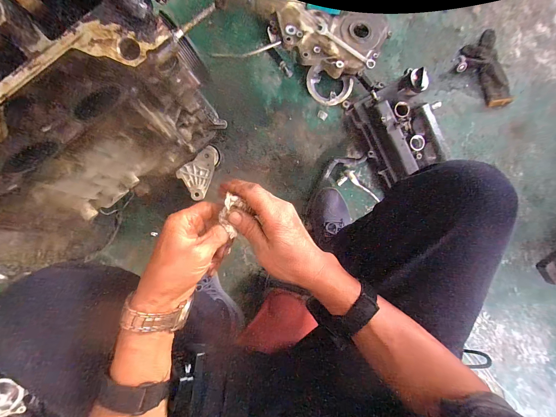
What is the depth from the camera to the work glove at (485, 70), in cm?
68.6
